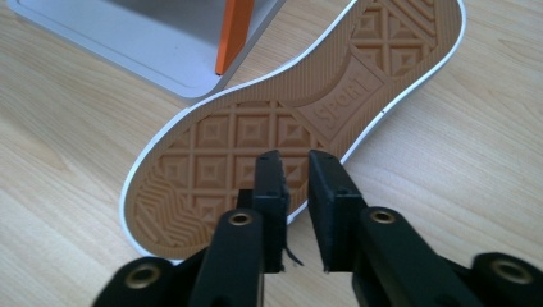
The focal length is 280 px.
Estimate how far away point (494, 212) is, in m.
0.197
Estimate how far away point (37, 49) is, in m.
0.262
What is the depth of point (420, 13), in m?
0.170
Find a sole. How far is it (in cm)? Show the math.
Pixel: (314, 105)
Opposite edges: (128, 235), (465, 19)
Span in the image = sqrt((465 - 128)^2 + (235 - 19)^2) = 400 px
Actual span ≈ 24.5 cm
Distance = focal length * actual span / span in the image = 280 * 24.5 / 400 = 17.1 cm
